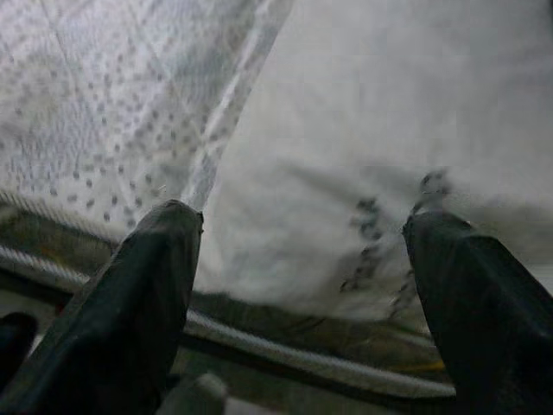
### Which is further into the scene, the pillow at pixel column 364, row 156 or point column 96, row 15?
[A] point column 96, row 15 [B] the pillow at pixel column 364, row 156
A

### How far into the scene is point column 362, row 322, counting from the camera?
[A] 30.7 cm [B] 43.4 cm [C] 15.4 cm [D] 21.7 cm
A

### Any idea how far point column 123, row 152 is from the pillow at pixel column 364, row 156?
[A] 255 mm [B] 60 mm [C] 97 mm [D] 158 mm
A

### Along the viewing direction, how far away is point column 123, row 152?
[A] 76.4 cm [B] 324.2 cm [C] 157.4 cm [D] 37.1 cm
D

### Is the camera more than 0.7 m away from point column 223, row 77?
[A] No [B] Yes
A

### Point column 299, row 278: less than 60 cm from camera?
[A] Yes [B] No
A

